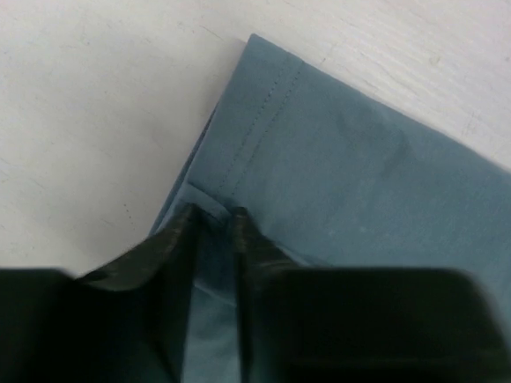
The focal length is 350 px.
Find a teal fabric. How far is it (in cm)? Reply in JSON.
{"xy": [348, 182], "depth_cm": 15.2}
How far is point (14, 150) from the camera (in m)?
0.16
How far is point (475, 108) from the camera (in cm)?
15.2
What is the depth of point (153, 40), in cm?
15.4
